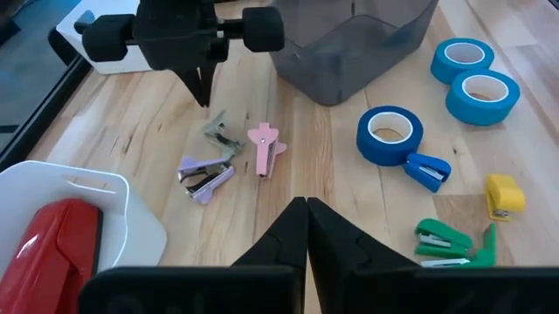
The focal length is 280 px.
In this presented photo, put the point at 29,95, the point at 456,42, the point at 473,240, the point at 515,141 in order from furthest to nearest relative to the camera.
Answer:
the point at 29,95, the point at 456,42, the point at 515,141, the point at 473,240

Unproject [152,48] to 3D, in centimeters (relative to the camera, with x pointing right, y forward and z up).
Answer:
(-9.6, 21.0, 8.4)

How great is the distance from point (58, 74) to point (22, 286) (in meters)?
2.640

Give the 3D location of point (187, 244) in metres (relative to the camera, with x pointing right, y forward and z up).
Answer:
(-0.088, 0.265, -0.079)

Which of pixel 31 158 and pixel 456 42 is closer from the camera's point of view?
pixel 456 42

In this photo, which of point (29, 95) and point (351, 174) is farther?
point (29, 95)

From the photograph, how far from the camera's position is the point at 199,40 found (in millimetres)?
212

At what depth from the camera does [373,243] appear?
2.70 inches

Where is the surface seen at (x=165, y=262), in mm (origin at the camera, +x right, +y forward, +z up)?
(-106, 258, -94)

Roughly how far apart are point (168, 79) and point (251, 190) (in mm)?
252

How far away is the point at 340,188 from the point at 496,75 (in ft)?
0.691

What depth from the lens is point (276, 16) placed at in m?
0.265

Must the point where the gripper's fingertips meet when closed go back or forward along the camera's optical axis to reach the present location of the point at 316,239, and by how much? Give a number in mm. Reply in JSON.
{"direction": "back", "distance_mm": 25}

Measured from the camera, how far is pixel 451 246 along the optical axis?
0.705 feet

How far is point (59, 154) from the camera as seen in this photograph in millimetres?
366

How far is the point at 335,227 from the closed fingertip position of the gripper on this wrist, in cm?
3.2

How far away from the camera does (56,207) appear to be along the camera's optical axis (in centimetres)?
25.6

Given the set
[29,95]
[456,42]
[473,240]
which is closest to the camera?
[473,240]

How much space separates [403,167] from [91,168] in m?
0.357

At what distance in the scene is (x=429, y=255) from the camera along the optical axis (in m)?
0.225

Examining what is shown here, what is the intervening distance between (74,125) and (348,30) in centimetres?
38.8

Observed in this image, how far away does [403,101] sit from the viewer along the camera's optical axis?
13.01 inches

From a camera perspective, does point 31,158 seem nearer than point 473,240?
No

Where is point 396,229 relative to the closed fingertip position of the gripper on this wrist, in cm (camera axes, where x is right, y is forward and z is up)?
(8.9, 13.5, -4.1)

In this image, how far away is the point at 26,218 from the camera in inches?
10.31

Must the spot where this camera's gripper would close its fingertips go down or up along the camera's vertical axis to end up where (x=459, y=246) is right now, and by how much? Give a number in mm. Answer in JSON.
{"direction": "down", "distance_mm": 47}

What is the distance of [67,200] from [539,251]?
40.4cm
